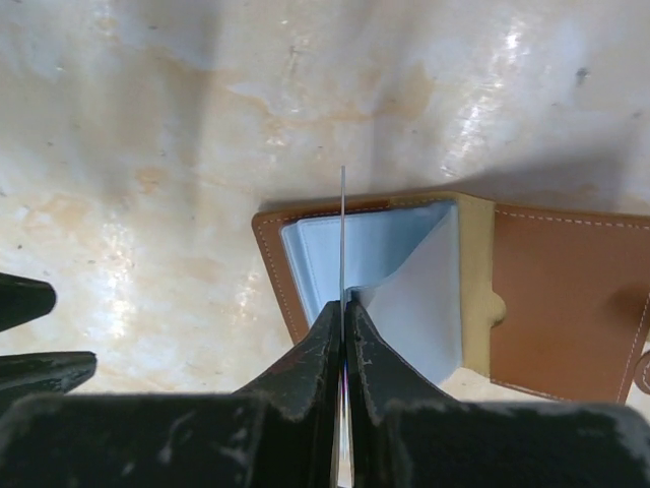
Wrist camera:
Guess how far the brown leather card holder located at [576, 295] is from the lens. [cm] Round it. Answer: It's 18 cm away.
Need depth of point [562, 21] from the camera. [cm] Round it. Answer: Roughly 13 cm from the viewpoint.
What's the distance from my viewpoint to the credit card located at [342, 229] (cm)? Round it. Answer: Roughly 17 cm.
depth check: point [163, 295] vs point [531, 322], which is farther Answer: I think point [163, 295].
From this vantage point, how far off is point [47, 124] (cm)? Round it. Answer: Maybe 18 cm.
Is it more than 10 cm from the camera to point [316, 148]? Answer: Yes
What's the depth to point [324, 234] (cm)? Round it. Answer: Its depth is about 18 cm.
